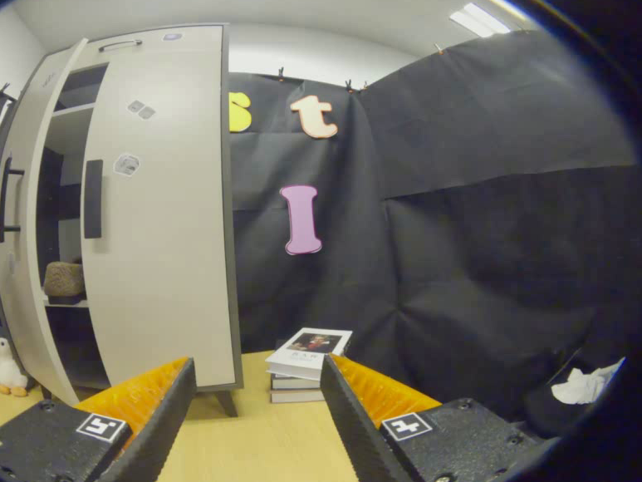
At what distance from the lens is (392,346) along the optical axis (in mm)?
1114

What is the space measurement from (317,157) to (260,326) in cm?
81.0

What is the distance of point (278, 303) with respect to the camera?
3.232 ft

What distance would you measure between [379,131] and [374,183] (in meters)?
0.294

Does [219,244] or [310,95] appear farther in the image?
[310,95]

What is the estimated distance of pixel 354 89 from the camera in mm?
1240

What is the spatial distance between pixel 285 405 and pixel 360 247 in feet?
2.528

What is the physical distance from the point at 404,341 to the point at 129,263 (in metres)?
1.114

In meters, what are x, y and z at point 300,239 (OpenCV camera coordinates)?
(-0.079, -0.005, 1.027)

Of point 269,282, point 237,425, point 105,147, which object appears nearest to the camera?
point 105,147

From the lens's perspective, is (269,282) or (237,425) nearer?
(237,425)

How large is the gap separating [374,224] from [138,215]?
93.1 cm

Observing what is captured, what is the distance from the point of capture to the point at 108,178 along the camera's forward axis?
320mm

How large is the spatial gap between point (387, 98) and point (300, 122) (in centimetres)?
45.8

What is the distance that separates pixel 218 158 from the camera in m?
0.411

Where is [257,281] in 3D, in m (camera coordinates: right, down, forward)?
(-0.231, 0.170, 0.952)

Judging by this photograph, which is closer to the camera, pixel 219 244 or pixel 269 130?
pixel 219 244

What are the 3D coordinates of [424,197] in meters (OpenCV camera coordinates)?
(0.425, -0.196, 1.001)

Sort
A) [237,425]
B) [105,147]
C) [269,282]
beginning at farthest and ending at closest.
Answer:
1. [269,282]
2. [237,425]
3. [105,147]

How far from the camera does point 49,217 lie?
1.387 ft

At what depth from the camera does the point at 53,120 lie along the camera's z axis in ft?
0.980

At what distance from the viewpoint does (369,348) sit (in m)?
1.099

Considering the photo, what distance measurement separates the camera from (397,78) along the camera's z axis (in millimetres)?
1008
